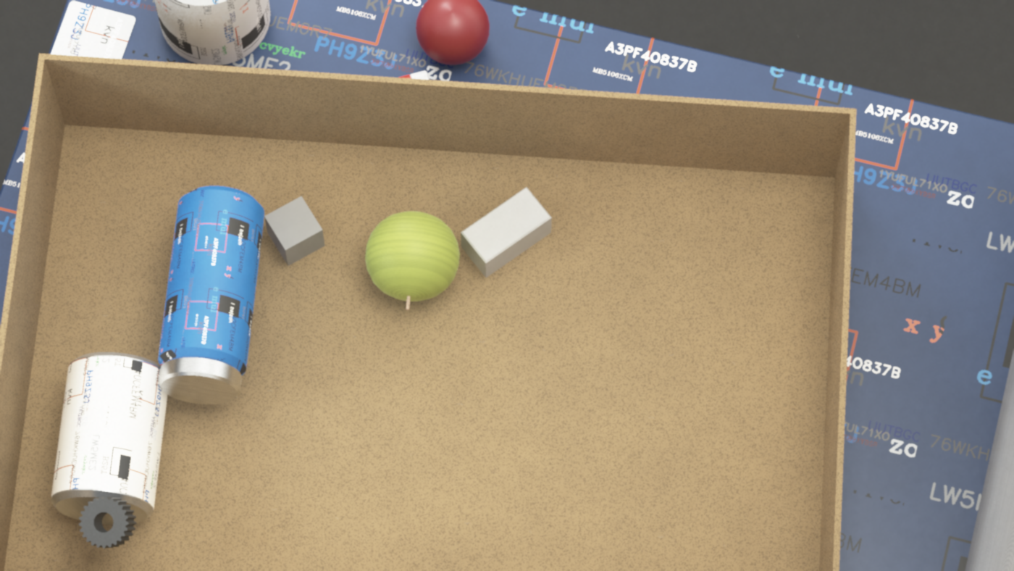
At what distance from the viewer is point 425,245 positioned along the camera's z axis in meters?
2.339

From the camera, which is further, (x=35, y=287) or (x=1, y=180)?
(x=1, y=180)

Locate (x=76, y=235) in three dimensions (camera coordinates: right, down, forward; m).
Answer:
(-0.326, -0.038, 2.415)

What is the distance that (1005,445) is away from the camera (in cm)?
222.4

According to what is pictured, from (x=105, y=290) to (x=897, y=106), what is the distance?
2.042ft

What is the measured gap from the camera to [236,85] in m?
2.357

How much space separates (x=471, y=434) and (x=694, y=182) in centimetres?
26.4

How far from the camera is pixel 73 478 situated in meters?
2.272

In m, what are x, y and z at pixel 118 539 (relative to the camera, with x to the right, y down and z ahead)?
(-0.273, 0.178, 2.241)

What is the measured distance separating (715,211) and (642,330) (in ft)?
0.367

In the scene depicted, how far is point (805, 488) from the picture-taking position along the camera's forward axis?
2.342 meters

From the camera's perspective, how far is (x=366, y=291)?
2.398 metres

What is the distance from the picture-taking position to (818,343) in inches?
93.83

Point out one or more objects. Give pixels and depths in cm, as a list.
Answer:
- block (505, 232): 238.2 cm
- can (109, 434): 227.9 cm

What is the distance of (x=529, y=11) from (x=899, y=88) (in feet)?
3.281

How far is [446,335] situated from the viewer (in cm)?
238.5

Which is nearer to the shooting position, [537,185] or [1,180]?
[537,185]

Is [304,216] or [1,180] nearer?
[304,216]
